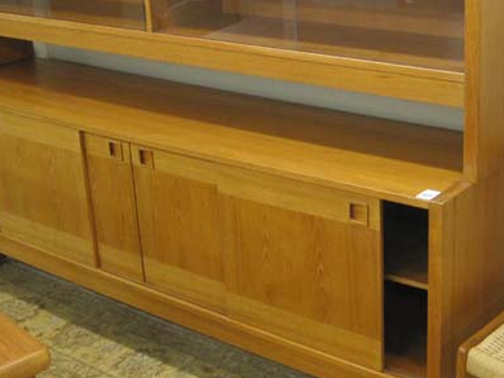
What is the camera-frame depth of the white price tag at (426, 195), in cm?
215.4
